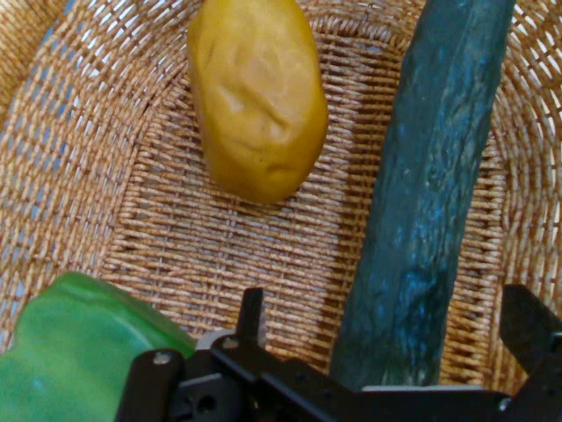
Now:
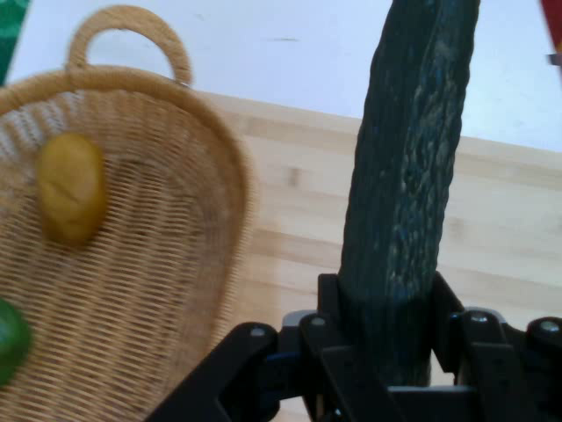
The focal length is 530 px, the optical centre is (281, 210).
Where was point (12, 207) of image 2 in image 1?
[146, 130]
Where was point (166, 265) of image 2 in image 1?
hidden
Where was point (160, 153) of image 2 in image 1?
[396, 12]
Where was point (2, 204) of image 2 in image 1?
[129, 124]
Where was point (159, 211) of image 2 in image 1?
hidden
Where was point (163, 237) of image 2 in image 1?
hidden
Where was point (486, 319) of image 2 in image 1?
on the gripper
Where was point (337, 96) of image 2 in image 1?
out of view
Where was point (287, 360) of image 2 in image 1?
moved
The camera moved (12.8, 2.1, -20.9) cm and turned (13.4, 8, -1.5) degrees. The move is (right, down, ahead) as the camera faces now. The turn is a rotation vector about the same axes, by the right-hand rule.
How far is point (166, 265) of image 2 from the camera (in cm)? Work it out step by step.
Same point in image 1: hidden, so can't triangulate
Depth: about 43.9 cm
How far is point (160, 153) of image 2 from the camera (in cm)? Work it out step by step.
Same point in image 1: (396, 12)
Lens distortion: small
Corrected for the turn = (396, 12) rotated by (-13.4, -8, 1.5) degrees = (319, 149)
Parallax in x = 319 - 160 = 159 px
Pixels from centre = 319 - 281 = 38 px
Depth = (focal length * move right - pixels from centre * move ahead) / parallax = (530 * 12.8 - 38 * (-20.9)) / 159 = (6784 - (-794.2)) / 159 = 7578.2 / 159 = 47.7 cm
